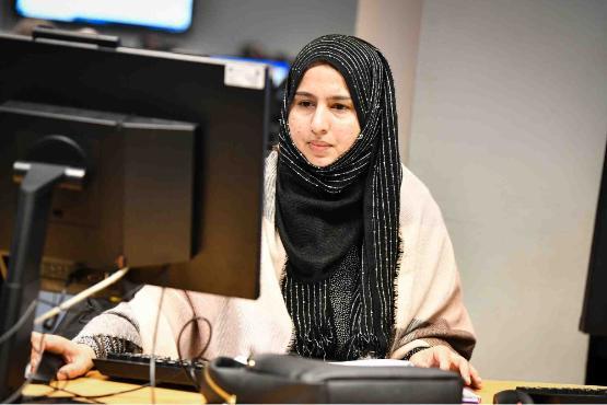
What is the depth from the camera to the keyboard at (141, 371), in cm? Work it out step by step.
Edges: (94, 363), (202, 376)
Actual span across the view ≈ 21.4 cm
Span in the image = √((202 - 94)² + (376 - 363)²) = 109 px
Focal length ≈ 910 px
Depth = focal length × actual span / span in the image = 910 × 21.4 / 109 = 178.7 cm
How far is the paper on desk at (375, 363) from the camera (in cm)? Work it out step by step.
Edges: (330, 362), (410, 362)
Actual span across the view ≈ 15.7 cm
Span in the image = 410 - 330 = 80 px
Depth = focal length × actual span / span in the image = 910 × 15.7 / 80 = 178.6 cm
